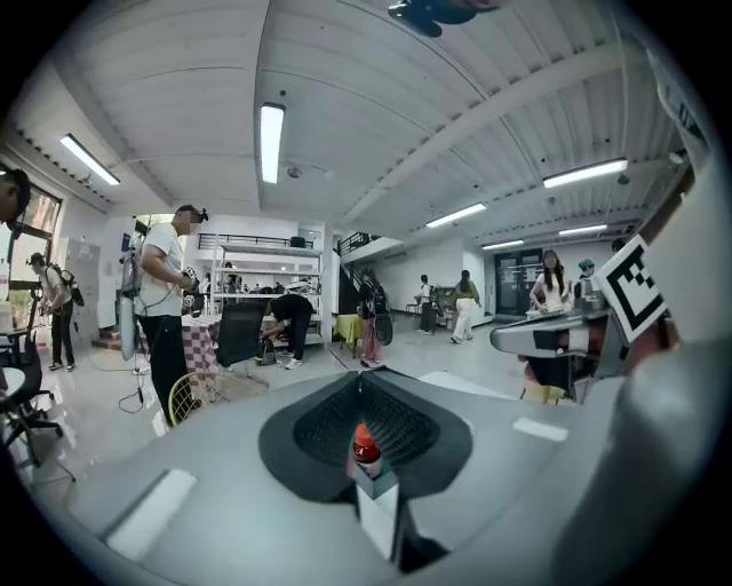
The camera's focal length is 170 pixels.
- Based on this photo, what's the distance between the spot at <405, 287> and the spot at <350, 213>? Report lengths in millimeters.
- 3627 mm
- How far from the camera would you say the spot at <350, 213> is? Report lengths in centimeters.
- 363 cm
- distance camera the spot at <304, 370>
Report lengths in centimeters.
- 221 cm
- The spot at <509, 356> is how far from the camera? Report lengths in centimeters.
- 252 cm
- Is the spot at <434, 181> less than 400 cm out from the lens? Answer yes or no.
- Yes
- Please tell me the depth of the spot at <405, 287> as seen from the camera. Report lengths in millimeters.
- 6276 mm
